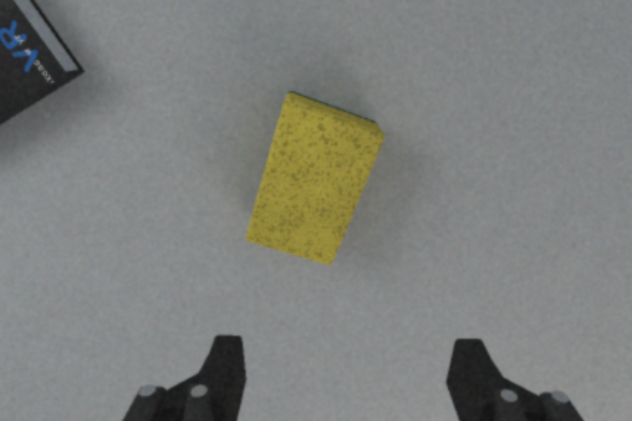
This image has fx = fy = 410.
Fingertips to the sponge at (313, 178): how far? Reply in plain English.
The fingertips are 115 mm from the sponge at (313, 178).

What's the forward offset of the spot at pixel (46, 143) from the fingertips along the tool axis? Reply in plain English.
Looks like 140 mm.

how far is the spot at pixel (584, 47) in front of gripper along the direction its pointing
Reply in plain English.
143 mm ahead.

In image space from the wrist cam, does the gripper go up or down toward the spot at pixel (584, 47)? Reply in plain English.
The answer is up.

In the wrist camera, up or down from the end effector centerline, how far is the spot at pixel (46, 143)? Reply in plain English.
Target offset 46 mm up.

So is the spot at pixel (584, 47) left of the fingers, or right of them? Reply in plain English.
right

